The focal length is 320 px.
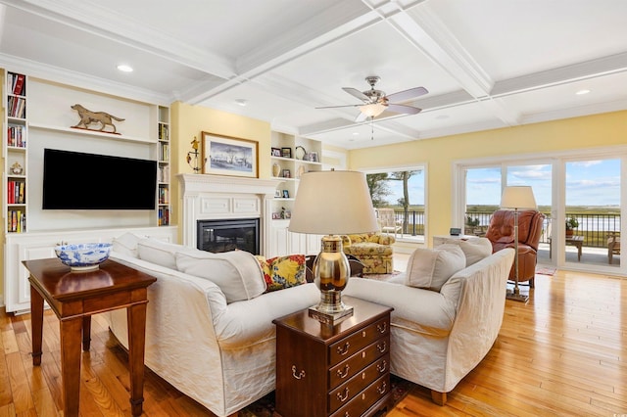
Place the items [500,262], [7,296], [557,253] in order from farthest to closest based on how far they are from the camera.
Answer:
[557,253], [7,296], [500,262]

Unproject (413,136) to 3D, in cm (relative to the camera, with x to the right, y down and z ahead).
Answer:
(211, -151, 683)

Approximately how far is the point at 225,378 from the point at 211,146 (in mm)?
3842

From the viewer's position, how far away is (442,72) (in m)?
3.79

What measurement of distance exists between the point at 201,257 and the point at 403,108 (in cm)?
313

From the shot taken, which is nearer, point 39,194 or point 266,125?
point 39,194

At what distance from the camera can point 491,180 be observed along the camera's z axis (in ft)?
20.4

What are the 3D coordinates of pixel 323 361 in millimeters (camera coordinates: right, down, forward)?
(45, 671, 1421)

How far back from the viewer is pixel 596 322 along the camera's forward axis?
312 centimetres

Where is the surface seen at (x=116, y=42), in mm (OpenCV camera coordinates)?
(-1834, -1543, 3018)

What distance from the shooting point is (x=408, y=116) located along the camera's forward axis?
5574 mm

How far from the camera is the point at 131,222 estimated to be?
4477 millimetres

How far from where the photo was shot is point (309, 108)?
17.1 feet

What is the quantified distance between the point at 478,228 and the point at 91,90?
6.72 meters

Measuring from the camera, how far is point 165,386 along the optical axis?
81.6 inches

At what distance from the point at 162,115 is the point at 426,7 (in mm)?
3760

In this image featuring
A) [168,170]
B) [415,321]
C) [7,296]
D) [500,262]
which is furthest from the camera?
[168,170]

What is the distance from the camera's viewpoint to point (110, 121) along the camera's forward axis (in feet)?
13.4

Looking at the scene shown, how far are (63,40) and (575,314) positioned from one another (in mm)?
5719

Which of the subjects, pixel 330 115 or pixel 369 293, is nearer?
pixel 369 293

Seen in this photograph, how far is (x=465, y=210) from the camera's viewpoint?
6559 millimetres

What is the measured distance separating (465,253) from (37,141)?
464cm
